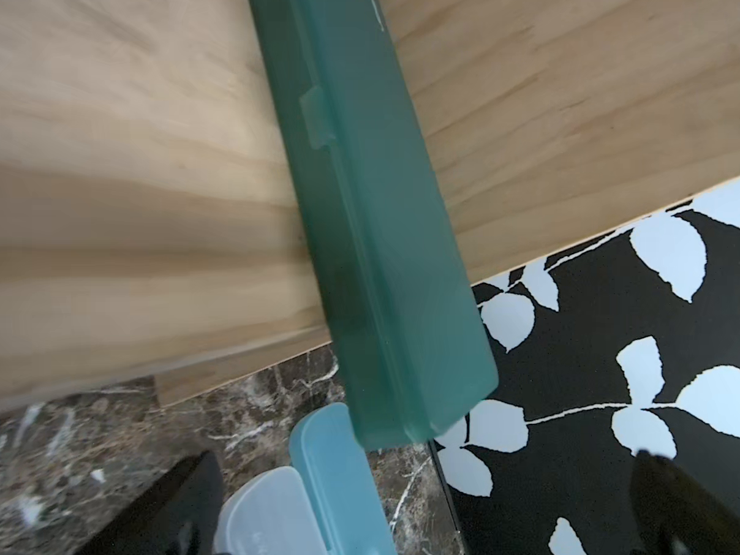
> Guess how far the point at (634, 372) is from the lens.
Approximately 50.5 cm
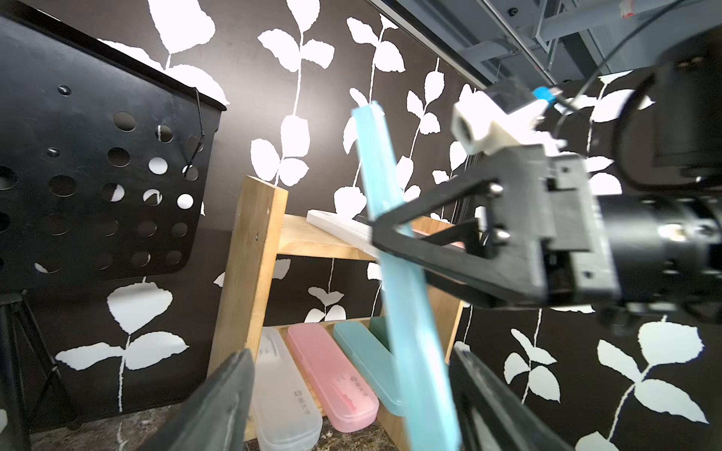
> Guess how far the point at (300, 175) is from the lens.
Approximately 61.8 cm
